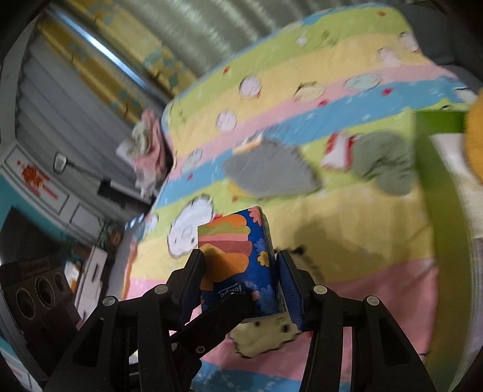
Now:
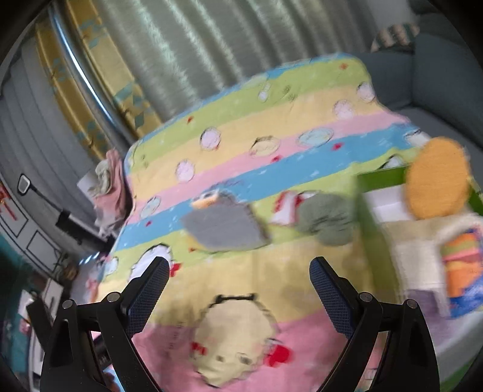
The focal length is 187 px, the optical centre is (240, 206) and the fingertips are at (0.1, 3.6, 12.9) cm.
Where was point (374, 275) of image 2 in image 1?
[435, 235]
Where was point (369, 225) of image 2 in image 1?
[435, 173]
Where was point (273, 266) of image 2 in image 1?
[326, 215]
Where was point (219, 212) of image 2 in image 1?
[264, 156]
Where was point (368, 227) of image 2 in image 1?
[431, 176]
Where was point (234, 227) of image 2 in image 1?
[281, 170]
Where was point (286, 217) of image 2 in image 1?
[339, 158]
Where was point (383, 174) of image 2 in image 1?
[445, 116]
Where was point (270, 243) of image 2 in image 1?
[322, 188]
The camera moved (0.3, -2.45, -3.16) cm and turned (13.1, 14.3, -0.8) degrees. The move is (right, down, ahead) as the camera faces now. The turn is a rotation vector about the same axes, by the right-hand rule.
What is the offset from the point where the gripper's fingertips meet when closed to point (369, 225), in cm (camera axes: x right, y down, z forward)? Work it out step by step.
Same point in image 1: (435, 173)
Lens distortion: too large to triangulate
Estimated depth: about 16.9 cm
Right of the camera: about 14.4 cm
Down from the camera: about 2.1 cm
Offset = (right, down, depth) - fingertips = (14.4, 2.1, 16.9) - (0.1, 3.6, 12.9) = (14.3, -1.5, 4.0) cm
Would the fingertips close on that exact spot? no
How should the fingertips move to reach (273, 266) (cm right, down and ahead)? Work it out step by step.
Same point in image 1: (326, 215)
Lens distortion: small
Without the rotation = (326, 215) rotated by (-13.1, -14.3, 0.8) degrees = (276, 258)
Shift in y = 258 - 266 = -8 px, too small to triangulate
Estimated depth: about 26.0 cm
Right of the camera: about 5.0 cm
Down from the camera: about 8.9 cm
Offset = (right, down, depth) - fingertips = (5.0, 8.9, 26.0) - (0.1, 3.6, 12.9) = (4.9, 5.3, 13.1) cm
Would the fingertips close on that exact spot? no
